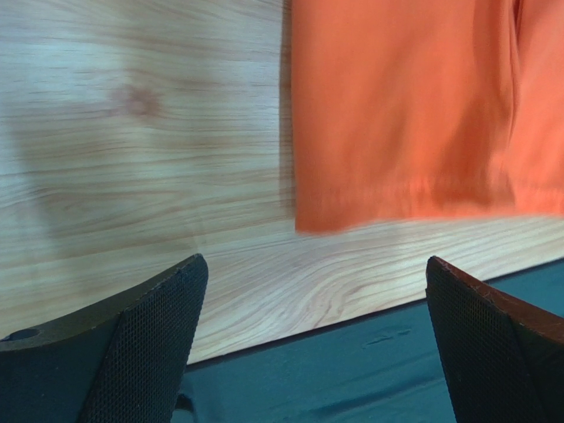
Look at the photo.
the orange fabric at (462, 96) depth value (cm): 18.2
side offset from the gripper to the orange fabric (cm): 6.9 right
